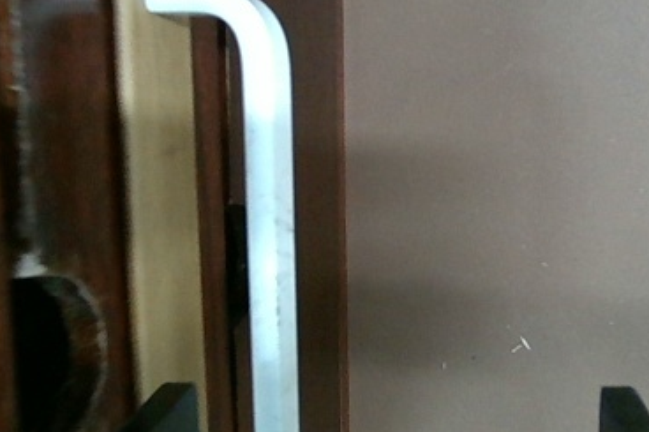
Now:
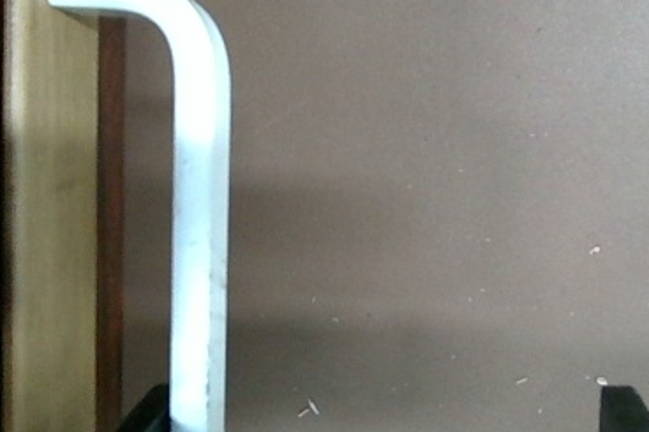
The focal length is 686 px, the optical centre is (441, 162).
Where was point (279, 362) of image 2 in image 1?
[492, 302]
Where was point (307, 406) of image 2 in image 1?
[520, 342]
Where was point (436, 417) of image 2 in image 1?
[640, 352]
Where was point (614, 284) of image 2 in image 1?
out of view
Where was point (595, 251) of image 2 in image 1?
out of view
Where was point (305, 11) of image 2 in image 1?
out of view
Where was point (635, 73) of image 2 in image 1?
out of view
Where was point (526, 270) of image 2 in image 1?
out of view
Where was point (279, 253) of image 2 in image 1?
[490, 204]
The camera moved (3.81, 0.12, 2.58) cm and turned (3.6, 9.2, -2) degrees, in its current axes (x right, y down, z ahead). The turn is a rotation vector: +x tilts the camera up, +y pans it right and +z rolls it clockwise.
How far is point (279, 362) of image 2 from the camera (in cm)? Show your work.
Match in image 1: (492, 302)
Lens distortion: small
Corrected for the turn = (492, 302) rotated by (-3.6, -9.2, 2) degrees = (376, 348)
Shift in x = 376 - 279 = 97 px
Pixels from centre = 376 - 441 = -65 px
Depth = (focal length * move right - pixels from centre * move ahead) / shift = (686 * 3.81 - (-65) * 2.58) / 97 = (2613.66 - (-167.7)) / 97 = 2781.36 / 97 = 28.7 cm
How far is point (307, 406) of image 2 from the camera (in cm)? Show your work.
Match in image 1: (520, 342)
Lens distortion: small
Corrected for the turn = (520, 342) rotated by (-3.6, -9.2, 2) degrees = (403, 389)
Shift in x = 403 - 307 = 96 px
Pixels from centre = 403 - 441 = -38 px
Depth = (focal length * move right - pixels from centre * move ahead) / shift = (686 * 3.81 - (-38) * 2.58) / 96 = (2613.66 - (-98.04)) / 96 = 2711.7 / 96 = 28.2 cm
